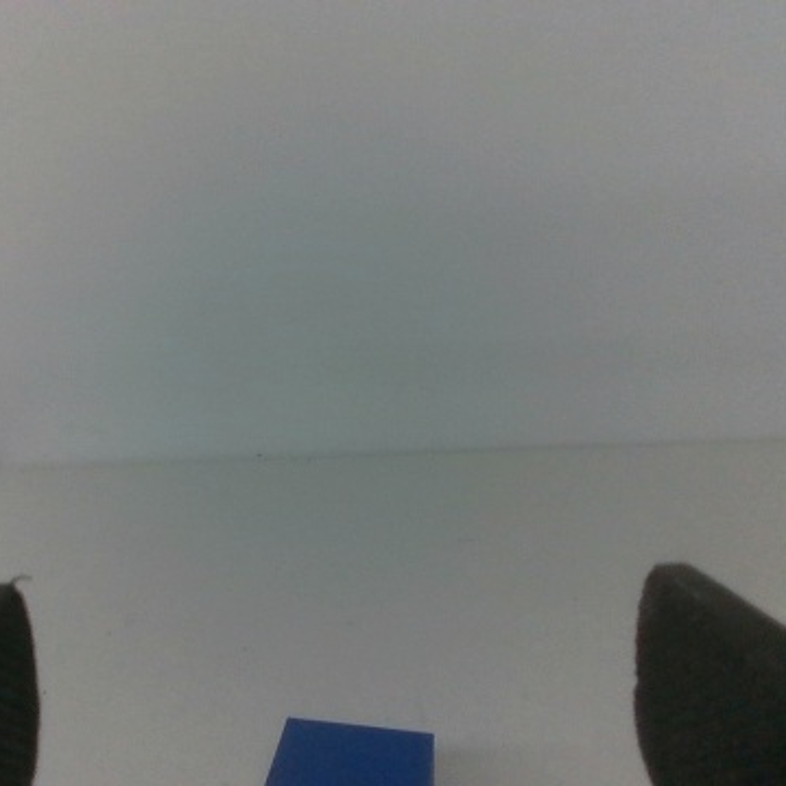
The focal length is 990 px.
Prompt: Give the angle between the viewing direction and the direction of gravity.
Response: roughly 68 degrees

